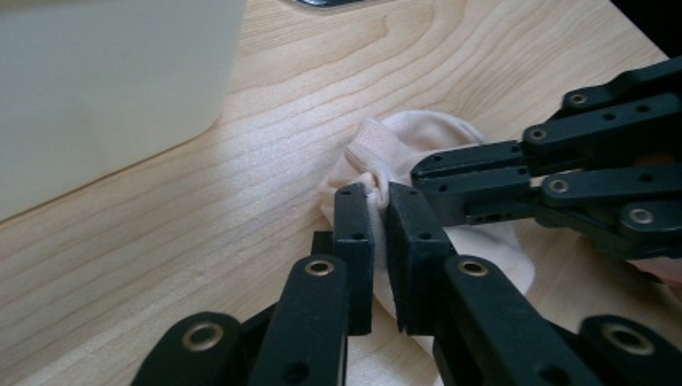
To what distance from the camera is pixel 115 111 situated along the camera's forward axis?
9.2 centimetres

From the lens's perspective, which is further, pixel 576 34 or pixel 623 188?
pixel 576 34

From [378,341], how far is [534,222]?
4.50 inches

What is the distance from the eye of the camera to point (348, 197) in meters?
0.098

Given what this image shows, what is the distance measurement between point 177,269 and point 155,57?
67mm

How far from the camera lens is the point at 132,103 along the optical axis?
3.69 inches

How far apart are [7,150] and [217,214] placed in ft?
0.198

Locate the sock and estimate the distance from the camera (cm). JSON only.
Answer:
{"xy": [419, 140], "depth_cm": 16.6}

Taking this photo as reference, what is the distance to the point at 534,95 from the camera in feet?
0.798

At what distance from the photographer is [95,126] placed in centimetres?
9.1

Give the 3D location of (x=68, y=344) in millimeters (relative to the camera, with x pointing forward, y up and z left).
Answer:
(97, -43, 77)

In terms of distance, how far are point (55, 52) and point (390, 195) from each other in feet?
0.274

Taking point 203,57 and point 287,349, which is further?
point 203,57

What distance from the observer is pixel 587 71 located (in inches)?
11.43

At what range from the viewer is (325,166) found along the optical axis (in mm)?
154

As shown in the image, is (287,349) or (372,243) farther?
(372,243)

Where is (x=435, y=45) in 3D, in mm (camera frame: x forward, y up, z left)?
(224, 95, -60)

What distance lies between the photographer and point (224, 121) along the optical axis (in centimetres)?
14.6
